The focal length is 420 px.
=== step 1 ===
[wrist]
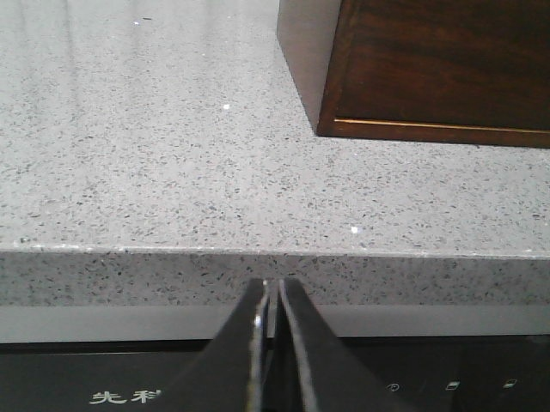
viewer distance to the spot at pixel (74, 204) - 214 millimeters
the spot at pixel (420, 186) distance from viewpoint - 262 millimeters
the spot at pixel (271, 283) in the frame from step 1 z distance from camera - 204 millimeters
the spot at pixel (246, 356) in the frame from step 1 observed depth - 72 millimeters
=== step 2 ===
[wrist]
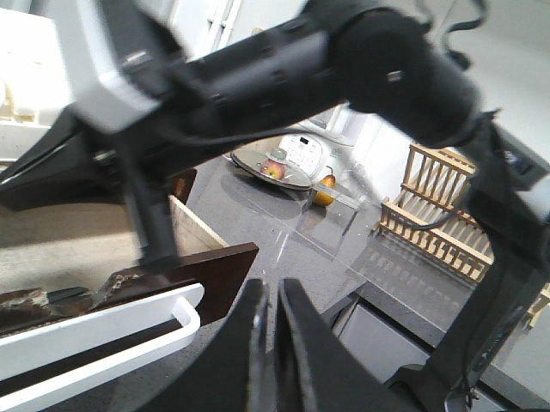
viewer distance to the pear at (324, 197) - 1149 millimeters
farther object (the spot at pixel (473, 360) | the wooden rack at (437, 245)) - The wooden rack at (437, 245)
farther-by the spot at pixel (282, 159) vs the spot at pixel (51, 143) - 944 millimeters
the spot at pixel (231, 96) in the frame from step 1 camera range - 343 millimeters
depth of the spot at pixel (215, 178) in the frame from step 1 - 246 millimeters
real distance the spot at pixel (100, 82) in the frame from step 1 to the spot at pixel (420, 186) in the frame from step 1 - 253 millimeters
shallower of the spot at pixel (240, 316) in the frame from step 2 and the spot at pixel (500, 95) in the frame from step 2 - The spot at pixel (240, 316) in the frame from step 2
